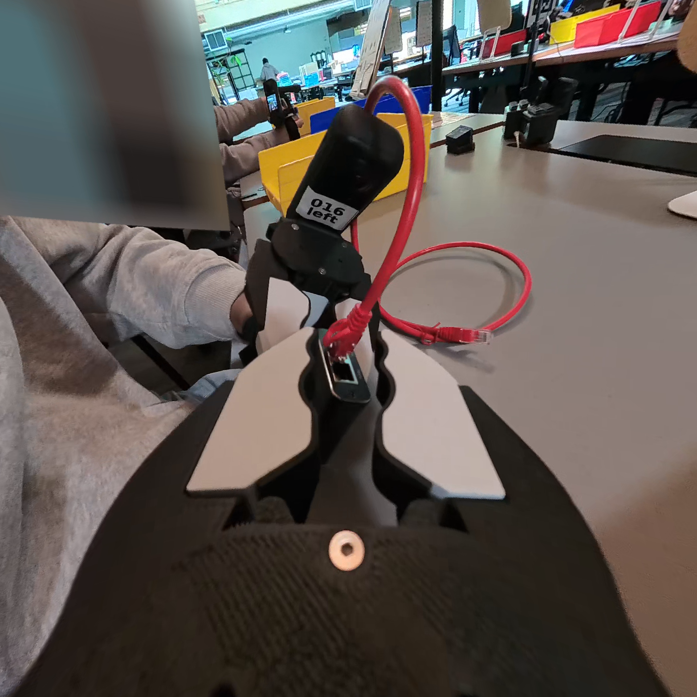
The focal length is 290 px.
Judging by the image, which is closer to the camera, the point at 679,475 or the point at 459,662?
the point at 459,662

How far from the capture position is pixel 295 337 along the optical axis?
119 millimetres

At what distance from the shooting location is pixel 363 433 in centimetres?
21.4

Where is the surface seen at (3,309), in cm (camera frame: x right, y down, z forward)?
(-24.2, -2.7, 20.5)

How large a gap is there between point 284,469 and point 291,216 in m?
0.207

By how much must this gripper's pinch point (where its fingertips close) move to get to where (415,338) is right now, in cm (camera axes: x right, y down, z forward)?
(6.3, -0.3, 12.7)

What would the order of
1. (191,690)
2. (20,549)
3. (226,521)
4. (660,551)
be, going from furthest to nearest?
1. (20,549)
2. (660,551)
3. (226,521)
4. (191,690)

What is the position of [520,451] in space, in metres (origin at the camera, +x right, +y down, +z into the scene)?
(0.043, 0.026, 0.074)

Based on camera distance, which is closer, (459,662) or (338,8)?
(459,662)

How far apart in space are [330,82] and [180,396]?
6.399 m

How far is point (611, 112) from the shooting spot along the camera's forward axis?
4.704 ft

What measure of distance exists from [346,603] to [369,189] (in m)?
0.199

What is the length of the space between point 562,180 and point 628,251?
0.730 ft

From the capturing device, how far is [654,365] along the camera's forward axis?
20.3cm

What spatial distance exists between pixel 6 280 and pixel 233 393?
289 millimetres

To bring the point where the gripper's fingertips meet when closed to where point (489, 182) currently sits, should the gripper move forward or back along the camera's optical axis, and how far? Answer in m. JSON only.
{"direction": "forward", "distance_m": 0.356}

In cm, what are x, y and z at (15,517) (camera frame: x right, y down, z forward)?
(-17.3, 8.8, 15.2)

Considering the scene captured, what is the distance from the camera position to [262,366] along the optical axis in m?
0.101

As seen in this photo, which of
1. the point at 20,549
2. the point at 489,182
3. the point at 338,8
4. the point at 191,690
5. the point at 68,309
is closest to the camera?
the point at 191,690

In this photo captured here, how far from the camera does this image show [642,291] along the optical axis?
25.4 centimetres

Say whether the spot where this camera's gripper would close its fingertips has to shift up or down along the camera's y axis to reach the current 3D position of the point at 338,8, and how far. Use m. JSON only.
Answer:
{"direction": "up", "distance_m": 5.543}

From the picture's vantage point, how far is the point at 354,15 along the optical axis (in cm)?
489.7

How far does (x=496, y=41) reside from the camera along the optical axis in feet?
6.613

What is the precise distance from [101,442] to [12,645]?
4.68 inches

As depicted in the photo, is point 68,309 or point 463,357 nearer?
point 463,357

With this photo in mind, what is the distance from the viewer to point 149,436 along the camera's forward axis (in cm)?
24.5

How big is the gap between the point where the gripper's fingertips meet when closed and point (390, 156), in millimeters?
105
